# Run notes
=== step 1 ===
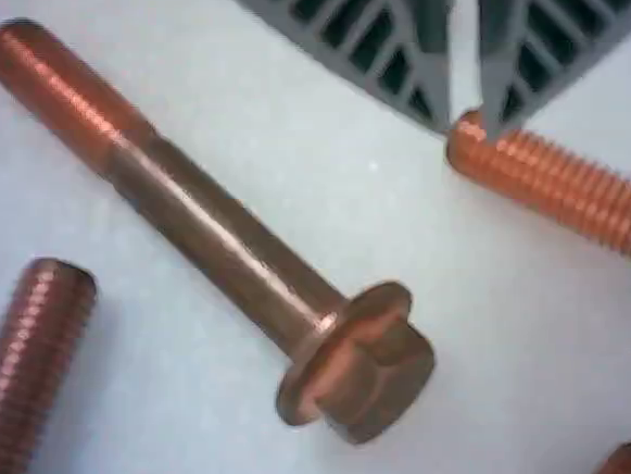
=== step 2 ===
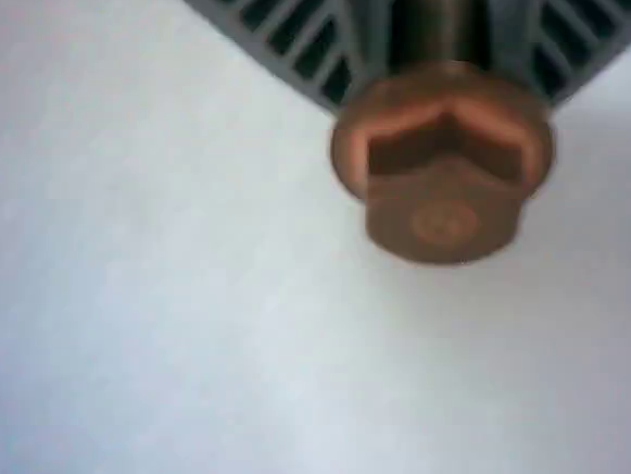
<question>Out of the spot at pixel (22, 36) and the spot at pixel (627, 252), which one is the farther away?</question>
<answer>spot at pixel (627, 252)</answer>
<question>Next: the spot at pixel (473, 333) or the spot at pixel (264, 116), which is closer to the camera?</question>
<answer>spot at pixel (264, 116)</answer>
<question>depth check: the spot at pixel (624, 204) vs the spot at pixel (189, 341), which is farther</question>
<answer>spot at pixel (189, 341)</answer>
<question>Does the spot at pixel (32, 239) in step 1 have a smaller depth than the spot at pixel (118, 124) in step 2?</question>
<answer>no</answer>
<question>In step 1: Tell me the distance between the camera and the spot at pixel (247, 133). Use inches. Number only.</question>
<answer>5.6</answer>
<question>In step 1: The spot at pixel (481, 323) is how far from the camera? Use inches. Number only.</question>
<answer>6.7</answer>
